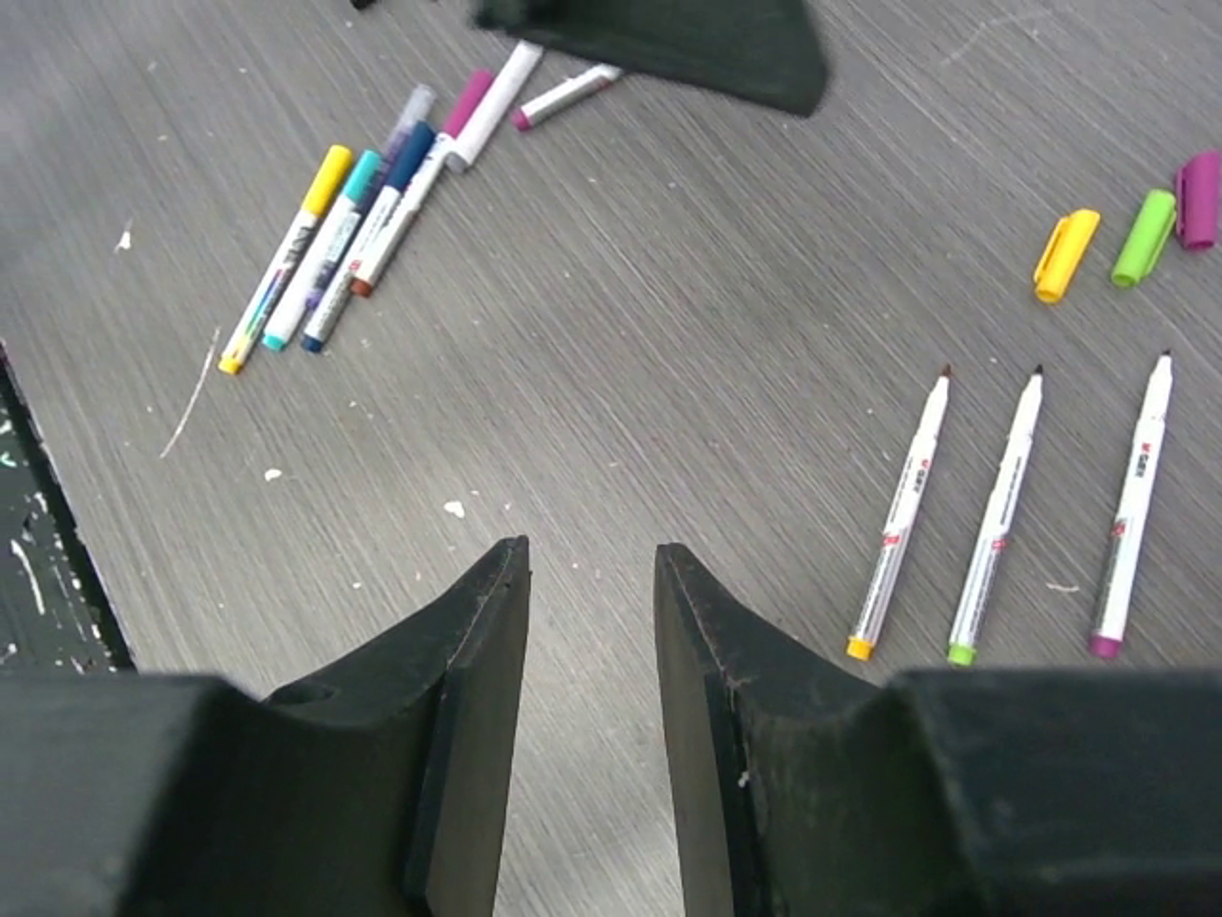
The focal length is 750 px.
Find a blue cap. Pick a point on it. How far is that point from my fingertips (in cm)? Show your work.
Where the fingertips would meet: at (589, 557), depth ≈ 14.9 cm
Blue cap: at (417, 148), depth ≈ 40.7 cm
Forward = object depth - fingertip depth = 40.7 - 14.9 = 25.8 cm
Right of the fingertips ≈ -9.8 cm
Down from the fingertips ≈ -19.2 cm
Distance = sqrt(forward^2 + right^2 + down^2) = sqrt(25.8^2 + (-9.8)^2 + (-19.2)^2) = 33.6 cm
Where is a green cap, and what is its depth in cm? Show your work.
Pixel: (1156, 218)
Edges: (1124, 286), (1168, 193)
Apparent size = sqrt((1168 - 1124)^2 + (286 - 193)^2) = 103 px
Physical size ≈ 4.4 cm
Distance = focal length * physical size / apparent size = 750 * 4.4 / 103 = 32.0 cm
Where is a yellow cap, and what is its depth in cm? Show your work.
Pixel: (333, 170)
Edges: (311, 213), (345, 147)
Apparent size = sqrt((345 - 311)^2 + (213 - 147)^2) = 74 px
Physical size ≈ 4.2 cm
Distance = focal length * physical size / apparent size = 750 * 4.2 / 74 = 42.6 cm
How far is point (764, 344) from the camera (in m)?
0.356
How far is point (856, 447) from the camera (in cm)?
33.8
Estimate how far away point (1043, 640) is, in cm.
30.6
